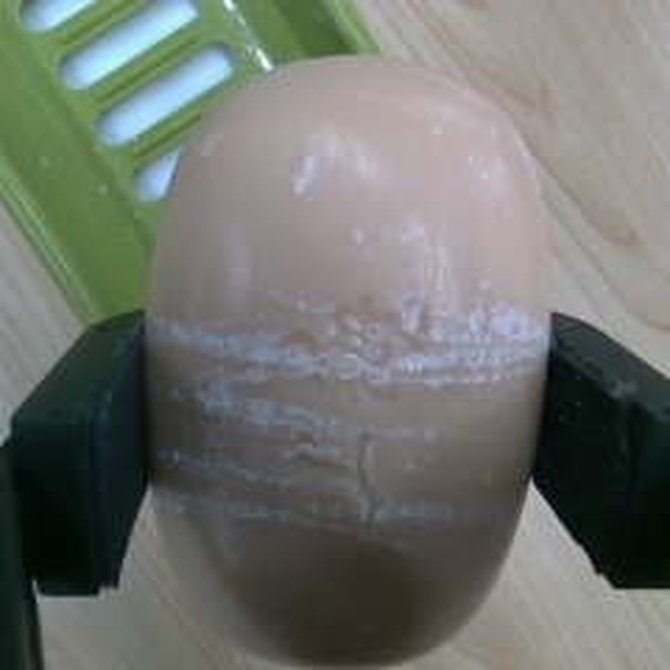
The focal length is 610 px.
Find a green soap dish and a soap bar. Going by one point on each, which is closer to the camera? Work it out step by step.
Green soap dish: at (73, 85), depth ~ 16.1 cm
Soap bar: at (347, 305), depth ~ 7.3 cm
Comparison: 7.3 < 16.1
Answer: soap bar
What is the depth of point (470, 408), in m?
0.077
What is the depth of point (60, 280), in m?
0.140
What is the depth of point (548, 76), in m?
0.179
